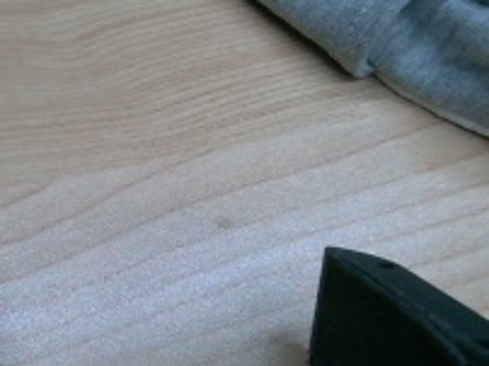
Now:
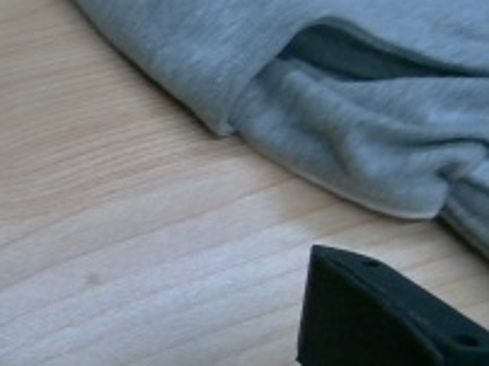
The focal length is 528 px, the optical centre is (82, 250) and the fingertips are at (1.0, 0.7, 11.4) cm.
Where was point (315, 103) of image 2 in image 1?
[481, 32]
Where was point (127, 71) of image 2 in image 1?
[247, 10]
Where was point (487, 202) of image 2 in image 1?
out of view
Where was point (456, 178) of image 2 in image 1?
out of view
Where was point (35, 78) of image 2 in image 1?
[148, 17]
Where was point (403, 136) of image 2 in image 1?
out of view
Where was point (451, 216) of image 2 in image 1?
out of view
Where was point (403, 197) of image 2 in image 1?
out of view
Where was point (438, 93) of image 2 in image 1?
out of view
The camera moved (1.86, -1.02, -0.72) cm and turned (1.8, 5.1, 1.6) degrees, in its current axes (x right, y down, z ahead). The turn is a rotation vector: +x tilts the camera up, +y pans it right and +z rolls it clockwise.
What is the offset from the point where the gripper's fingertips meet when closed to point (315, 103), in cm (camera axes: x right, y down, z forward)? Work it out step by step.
Same point in image 1: (481, 32)
Lens distortion: small
Corrected for the turn = (481, 32) rotated by (-1.8, -5.1, -1.6) degrees = (402, 54)
Disparity in x = 402 − 315 = 87 px
Pixels from centre = 402 − 82 = 320 px
Depth = (focal length × move right − pixels from centre × move ahead) ÷ disparity = (528 × 1.86 − 320 × (-0.72)) ÷ 87 = (982.08 − (-230.4)) ÷ 87 = 1212.48 ÷ 87 = 13.9 cm
Right of the camera = (x − centre x) × depth ÷ focal length = (315 − 82) × 13.9 ÷ 528 = 6.1 cm
Down from the camera = (y − centre y) × depth ÷ focal length = (103 − 250) × 13.9 ÷ 528 = -3.9 cm
Offset = (right, down, depth) − fingertips = (6.1, -3.9, 13.9) − (1.0, 0.7, 11.4) = (5.1, -4.6, 2.5) cm
Would closing now pinch that exact spot? no
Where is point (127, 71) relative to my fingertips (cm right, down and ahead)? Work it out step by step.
Same point in image 1: (247, 10)
Lens distortion: small
Corrected for the turn = (247, 10) rotated by (-1.8, -5.1, -1.6) degrees = (189, 31)
Disparity in x = 189 − 127 = 62 px
Pixels from centre = 189 − 82 = 107 px
Depth = (focal length × move right − pixels from centre × move ahead) ÷ disparity = (528 × 1.86 − 107 × (-0.72)) ÷ 62 = (982.08 − (-77.04)) ÷ 62 = 1059.12 ÷ 62 = 17.1 cm
Right of the camera = (x − centre x) × depth ÷ focal length = (127 − 82) × 17.1 ÷ 528 = 1.5 cm
Down from the camera = (y − centre y) × depth ÷ focal length = (71 − 250) × 17.1 ÷ 528 = -5.8 cm
Offset = (right, down, depth) − fingertips = (1.5, -5.8, 17.1) − (1.0, 0.7, 11.4) = (0.5, -6.5, 5.7) cm
Would closing now pinch that exact spot? no
